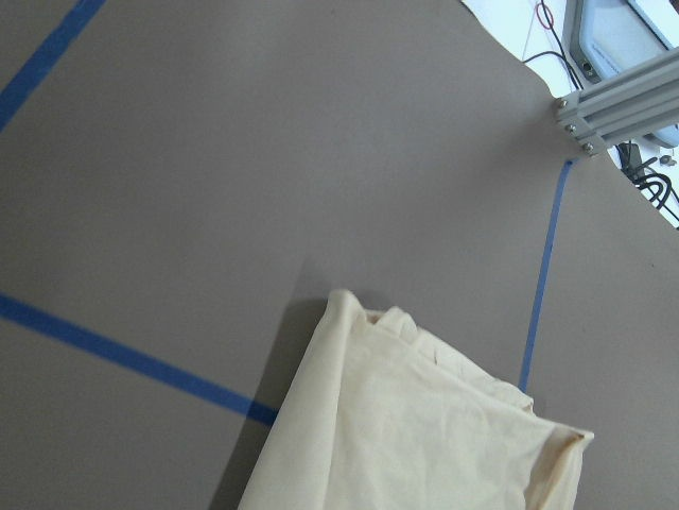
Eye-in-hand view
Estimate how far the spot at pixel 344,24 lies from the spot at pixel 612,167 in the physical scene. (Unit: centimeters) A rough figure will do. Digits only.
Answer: 36
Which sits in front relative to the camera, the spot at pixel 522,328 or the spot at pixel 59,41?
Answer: spot at pixel 59,41
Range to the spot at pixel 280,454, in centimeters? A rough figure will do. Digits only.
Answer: 28
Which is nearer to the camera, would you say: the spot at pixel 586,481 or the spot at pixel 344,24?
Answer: spot at pixel 344,24
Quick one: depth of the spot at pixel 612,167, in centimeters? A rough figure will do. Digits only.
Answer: 55
